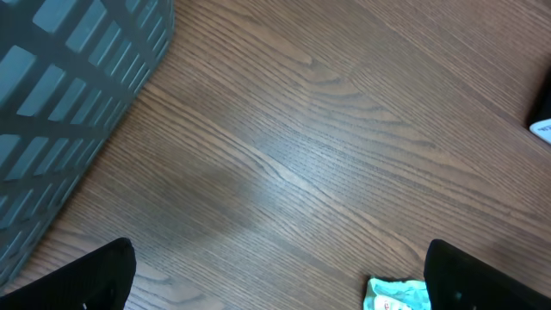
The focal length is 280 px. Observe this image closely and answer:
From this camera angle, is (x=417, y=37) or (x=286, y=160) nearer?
(x=286, y=160)

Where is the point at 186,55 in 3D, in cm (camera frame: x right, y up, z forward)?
(-9.5, 10.6, 29.4)

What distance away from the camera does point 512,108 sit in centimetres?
36.4

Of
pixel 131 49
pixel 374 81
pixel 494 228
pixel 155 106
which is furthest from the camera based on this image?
pixel 494 228

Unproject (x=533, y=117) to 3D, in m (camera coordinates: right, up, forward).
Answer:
(0.335, 0.050, 0.361)

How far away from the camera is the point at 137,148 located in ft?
0.935

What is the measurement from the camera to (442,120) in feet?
1.135

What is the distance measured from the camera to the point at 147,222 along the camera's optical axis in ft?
0.940

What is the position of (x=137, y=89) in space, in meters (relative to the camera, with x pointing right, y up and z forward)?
(-0.121, 0.058, 0.241)

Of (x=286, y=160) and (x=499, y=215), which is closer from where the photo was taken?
(x=286, y=160)

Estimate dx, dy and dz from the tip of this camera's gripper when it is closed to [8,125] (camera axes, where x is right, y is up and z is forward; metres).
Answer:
(-0.113, 0.047, 0.022)

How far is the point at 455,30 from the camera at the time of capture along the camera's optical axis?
1.149 feet

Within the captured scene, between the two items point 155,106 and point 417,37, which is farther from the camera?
point 417,37

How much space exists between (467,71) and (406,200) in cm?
18.3

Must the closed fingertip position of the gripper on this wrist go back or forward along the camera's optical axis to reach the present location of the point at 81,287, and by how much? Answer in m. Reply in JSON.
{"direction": "back", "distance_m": 0.024}

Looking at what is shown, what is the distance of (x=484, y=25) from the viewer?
35.8cm

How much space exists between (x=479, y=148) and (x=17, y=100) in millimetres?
439

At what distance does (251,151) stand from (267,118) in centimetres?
4.1

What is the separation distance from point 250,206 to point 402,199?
0.183 metres

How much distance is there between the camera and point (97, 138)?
0.222 metres

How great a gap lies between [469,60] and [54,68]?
0.423 metres

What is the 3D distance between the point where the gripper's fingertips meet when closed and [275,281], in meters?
0.238

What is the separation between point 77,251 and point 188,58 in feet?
0.739

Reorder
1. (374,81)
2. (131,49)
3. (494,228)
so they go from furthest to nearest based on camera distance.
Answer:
1. (494,228)
2. (374,81)
3. (131,49)

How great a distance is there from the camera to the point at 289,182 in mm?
312

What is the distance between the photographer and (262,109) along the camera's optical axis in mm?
307

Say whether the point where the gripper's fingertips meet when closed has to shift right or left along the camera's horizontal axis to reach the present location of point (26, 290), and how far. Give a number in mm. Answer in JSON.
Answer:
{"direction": "left", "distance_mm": 55}
